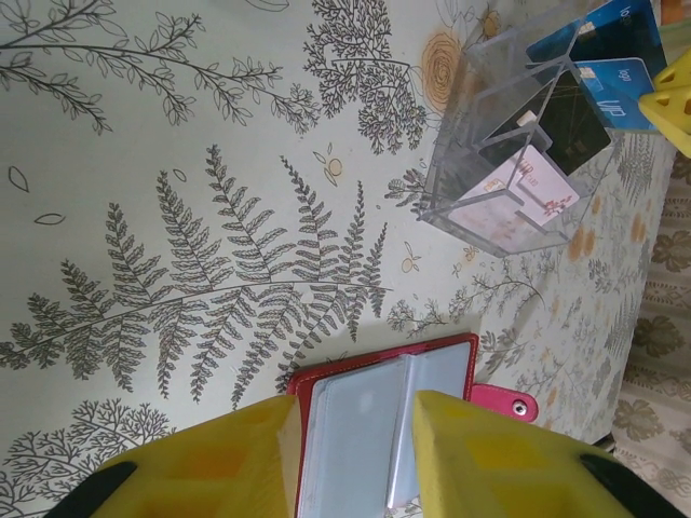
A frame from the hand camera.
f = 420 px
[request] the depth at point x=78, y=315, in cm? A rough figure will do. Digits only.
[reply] 12
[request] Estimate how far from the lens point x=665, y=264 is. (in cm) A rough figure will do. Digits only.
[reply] 67
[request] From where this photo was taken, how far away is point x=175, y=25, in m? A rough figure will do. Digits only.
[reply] 0.13
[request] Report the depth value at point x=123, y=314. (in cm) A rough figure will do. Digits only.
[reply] 13
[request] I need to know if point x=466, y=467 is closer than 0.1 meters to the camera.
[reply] Yes.
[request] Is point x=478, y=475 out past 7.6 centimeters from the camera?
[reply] No.
